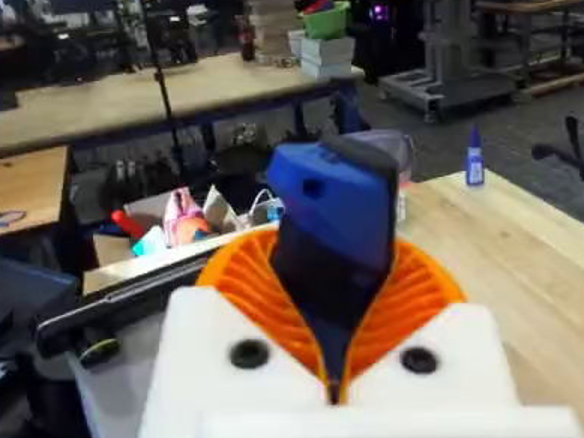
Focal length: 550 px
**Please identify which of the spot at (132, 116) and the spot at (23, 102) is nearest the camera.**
The spot at (132, 116)

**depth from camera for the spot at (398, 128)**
3.72 m

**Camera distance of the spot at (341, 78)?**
2.25 m

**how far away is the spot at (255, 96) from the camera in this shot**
2.24 m

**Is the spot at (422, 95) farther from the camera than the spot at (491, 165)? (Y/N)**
Y

